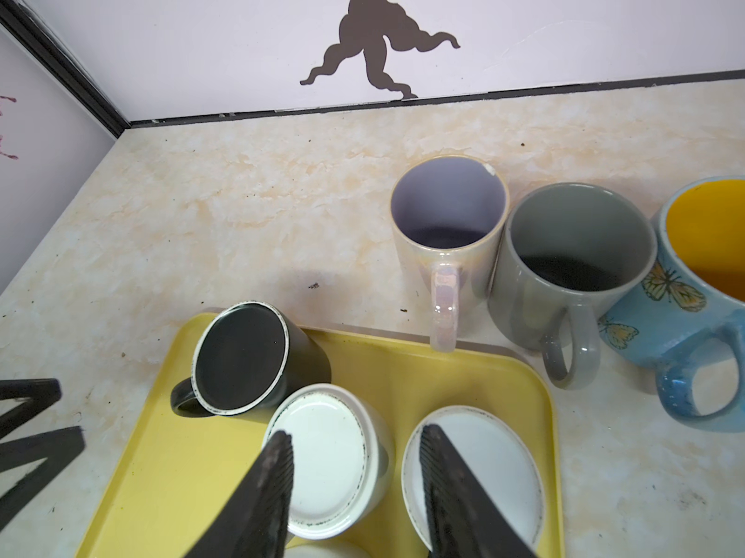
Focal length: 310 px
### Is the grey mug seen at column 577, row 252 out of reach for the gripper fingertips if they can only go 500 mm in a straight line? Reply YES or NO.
NO

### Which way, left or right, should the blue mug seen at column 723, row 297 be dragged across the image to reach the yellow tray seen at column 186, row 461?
left

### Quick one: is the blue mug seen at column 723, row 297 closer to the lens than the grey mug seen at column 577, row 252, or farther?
closer

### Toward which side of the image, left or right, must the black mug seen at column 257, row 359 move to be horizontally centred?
right

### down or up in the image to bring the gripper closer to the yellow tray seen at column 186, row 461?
down

